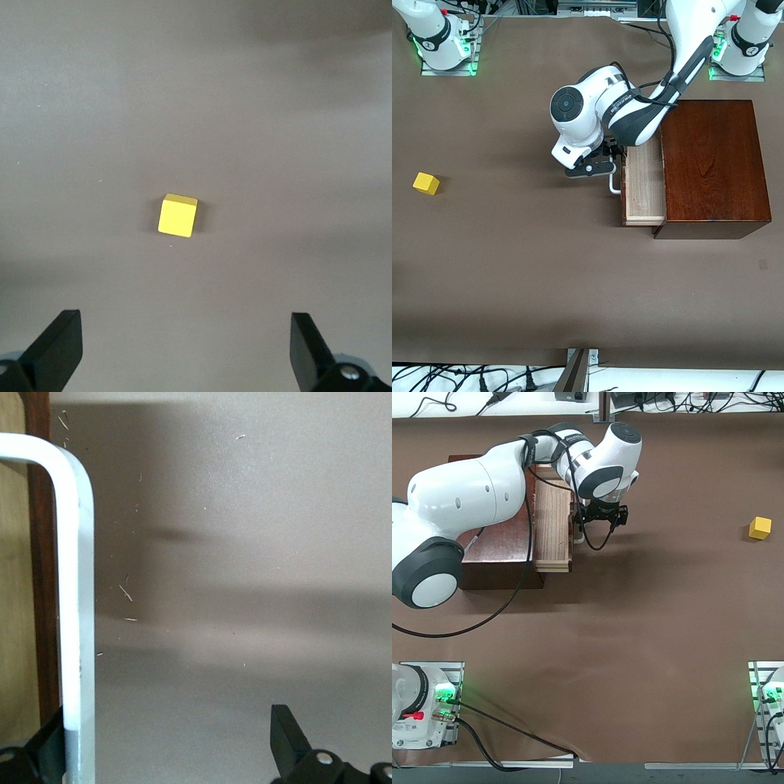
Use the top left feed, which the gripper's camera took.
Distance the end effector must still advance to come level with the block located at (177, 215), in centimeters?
36.0 centimeters

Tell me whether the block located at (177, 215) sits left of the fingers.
yes

